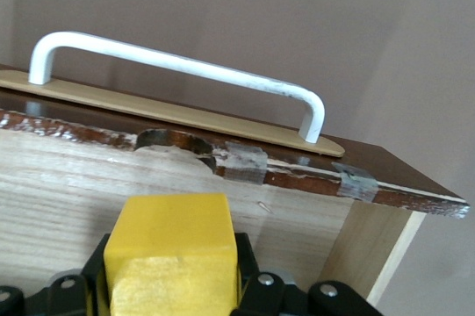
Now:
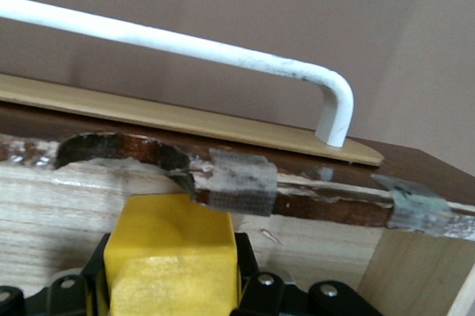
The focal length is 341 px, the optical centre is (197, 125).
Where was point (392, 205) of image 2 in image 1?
[340, 182]
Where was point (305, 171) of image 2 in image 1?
[287, 158]
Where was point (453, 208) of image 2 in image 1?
[380, 185]
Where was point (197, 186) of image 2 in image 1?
[217, 164]
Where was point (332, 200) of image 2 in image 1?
[301, 176]
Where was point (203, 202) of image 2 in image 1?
[220, 175]
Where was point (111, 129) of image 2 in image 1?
[163, 126]
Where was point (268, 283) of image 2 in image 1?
on the gripper
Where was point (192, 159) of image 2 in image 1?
[214, 147]
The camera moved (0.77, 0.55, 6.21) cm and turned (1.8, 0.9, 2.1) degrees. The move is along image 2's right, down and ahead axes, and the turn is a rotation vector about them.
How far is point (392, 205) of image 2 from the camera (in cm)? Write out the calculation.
Match in image 1: (340, 182)
Lens distortion: small
With the camera's turn undone = (340, 182) rotated by (-1.8, -0.9, -2.1) degrees = (337, 187)
Shift in x = 337 - 392 = -55 px
Pixels from centre = 337 - 197 = 140 px
Depth = (focal length * move right - pixels from centre * move ahead) / shift = (341 * 0.77 - 140 * 6.21) / (-55) = (262.57 - 869.4) / (-55) = -606.83 / (-55) = 11.0 cm
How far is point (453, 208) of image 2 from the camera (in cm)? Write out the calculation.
Match in image 1: (380, 185)
Lens distortion: small
With the camera's turn undone = (380, 185) rotated by (-1.8, -0.9, -2.1) degrees = (376, 189)
Shift in x = 376 - 453 = -77 px
Pixels from centre = 376 - 197 = 179 px
Depth = (focal length * move right - pixels from centre * move ahead) / shift = (341 * 0.77 - 179 * 6.21) / (-77) = (262.57 - 1111.59) / (-77) = -849.02 / (-77) = 11.0 cm
